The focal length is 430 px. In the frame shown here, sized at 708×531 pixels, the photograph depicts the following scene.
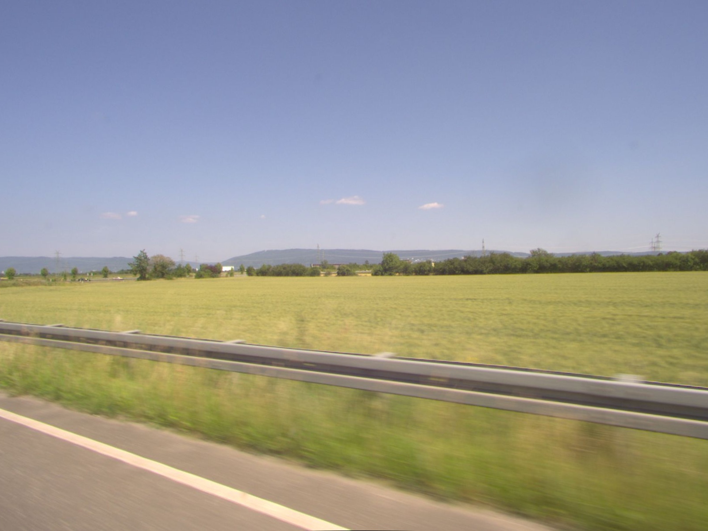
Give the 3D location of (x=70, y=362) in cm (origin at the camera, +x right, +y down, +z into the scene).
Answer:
(-403, 133, 618)

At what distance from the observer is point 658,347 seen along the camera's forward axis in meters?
13.3

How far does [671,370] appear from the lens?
908 centimetres

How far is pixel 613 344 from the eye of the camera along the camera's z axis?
13096mm

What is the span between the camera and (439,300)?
110 feet

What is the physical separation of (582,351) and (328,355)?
23.2 feet

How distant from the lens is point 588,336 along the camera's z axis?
51.4 feet

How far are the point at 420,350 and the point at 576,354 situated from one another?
4019mm

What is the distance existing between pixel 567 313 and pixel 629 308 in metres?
4.81

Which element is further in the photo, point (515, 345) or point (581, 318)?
point (581, 318)

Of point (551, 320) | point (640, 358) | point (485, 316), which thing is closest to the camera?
point (640, 358)

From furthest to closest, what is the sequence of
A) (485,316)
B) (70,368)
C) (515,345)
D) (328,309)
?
1. (328,309)
2. (485,316)
3. (515,345)
4. (70,368)

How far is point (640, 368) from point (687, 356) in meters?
3.07

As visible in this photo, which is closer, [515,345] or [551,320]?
[515,345]

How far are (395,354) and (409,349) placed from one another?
0.58 meters

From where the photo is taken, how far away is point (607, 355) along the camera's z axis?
1099 cm

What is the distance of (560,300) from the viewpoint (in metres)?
30.0

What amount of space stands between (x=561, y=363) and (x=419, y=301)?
2200 centimetres

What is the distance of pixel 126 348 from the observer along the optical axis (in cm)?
568

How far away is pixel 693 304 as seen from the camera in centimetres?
2516

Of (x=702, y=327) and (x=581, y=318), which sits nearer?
(x=702, y=327)

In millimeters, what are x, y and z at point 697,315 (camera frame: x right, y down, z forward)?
(15856, 2235, 19866)

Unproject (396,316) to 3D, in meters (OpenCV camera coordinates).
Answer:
(2.17, 2.51, 22.13)
